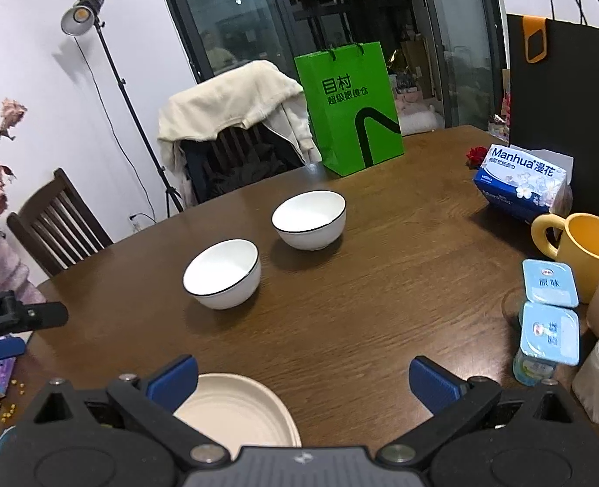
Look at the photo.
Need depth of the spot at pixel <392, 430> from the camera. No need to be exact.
26 centimetres

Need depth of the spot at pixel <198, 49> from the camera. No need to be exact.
166 centimetres

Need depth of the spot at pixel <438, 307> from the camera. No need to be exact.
36 centimetres

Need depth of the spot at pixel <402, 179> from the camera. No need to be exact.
63 centimetres

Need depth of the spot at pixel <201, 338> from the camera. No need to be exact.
43 centimetres

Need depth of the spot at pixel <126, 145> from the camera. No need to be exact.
158 centimetres

